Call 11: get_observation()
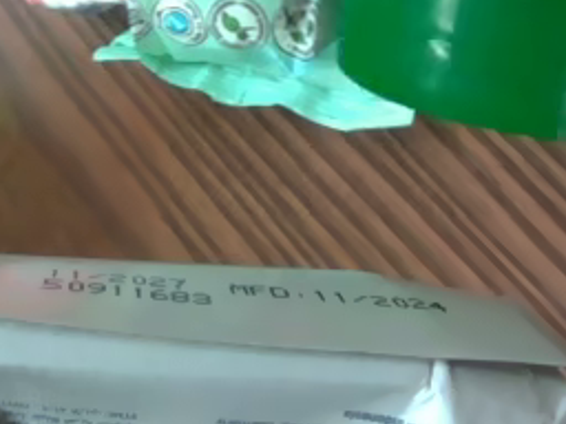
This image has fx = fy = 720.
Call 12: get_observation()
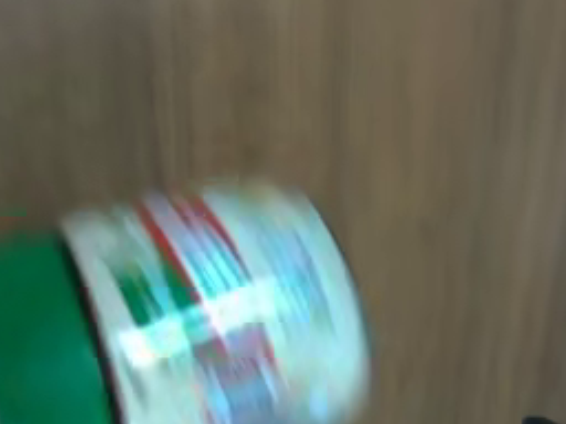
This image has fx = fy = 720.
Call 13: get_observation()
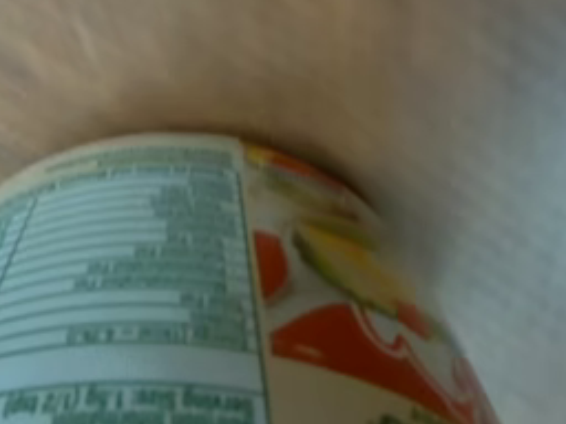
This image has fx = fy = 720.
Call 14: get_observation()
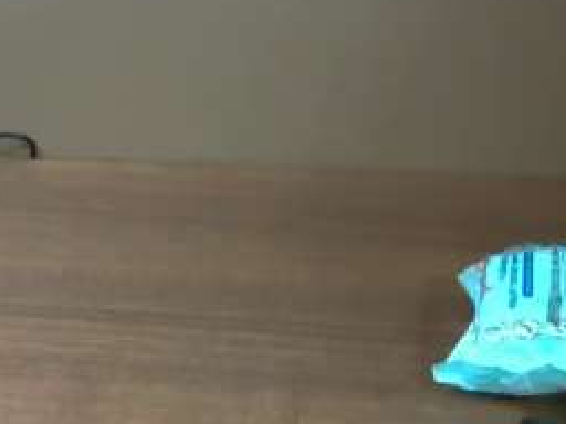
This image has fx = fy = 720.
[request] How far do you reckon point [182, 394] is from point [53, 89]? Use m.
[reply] I get 0.325 metres.
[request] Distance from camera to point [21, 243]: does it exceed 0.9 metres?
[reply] No.
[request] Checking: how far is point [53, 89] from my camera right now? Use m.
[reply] Approximately 0.586 metres.
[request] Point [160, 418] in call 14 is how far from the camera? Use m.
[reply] I'd say 0.353 metres.
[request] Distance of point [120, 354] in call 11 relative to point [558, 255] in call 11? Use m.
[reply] Straight line: 0.140 metres.
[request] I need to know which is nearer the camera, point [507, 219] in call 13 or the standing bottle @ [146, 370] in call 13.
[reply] The standing bottle @ [146, 370] in call 13, by the look of it.
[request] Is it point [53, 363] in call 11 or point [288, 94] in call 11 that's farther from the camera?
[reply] Point [288, 94] in call 11 is the more distant one.
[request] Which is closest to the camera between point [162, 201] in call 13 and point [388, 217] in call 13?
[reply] The nearer one is point [162, 201] in call 13.
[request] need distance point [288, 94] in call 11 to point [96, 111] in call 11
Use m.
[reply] Roughly 0.097 metres.
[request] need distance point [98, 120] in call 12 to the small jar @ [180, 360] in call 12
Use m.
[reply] Just about 0.072 metres.
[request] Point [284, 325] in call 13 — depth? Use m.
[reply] Close to 0.063 metres.
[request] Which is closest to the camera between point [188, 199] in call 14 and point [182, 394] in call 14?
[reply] I'd say point [182, 394] in call 14.
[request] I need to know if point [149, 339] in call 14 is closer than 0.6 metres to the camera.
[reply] Yes.
